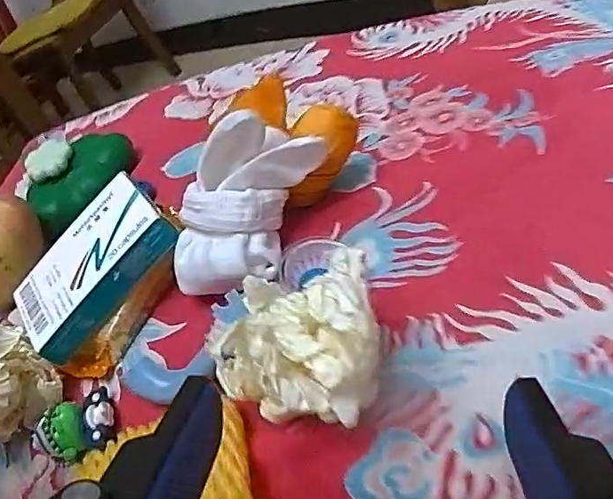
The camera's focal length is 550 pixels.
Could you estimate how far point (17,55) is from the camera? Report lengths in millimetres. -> 1524 millimetres
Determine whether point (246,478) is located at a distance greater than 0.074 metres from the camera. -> yes
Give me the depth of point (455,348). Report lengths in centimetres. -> 19.1 centimetres
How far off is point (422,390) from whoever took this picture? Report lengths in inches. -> 7.3 inches
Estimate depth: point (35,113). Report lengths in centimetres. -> 127.6 centimetres
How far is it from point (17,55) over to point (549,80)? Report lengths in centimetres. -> 174.2 centimetres
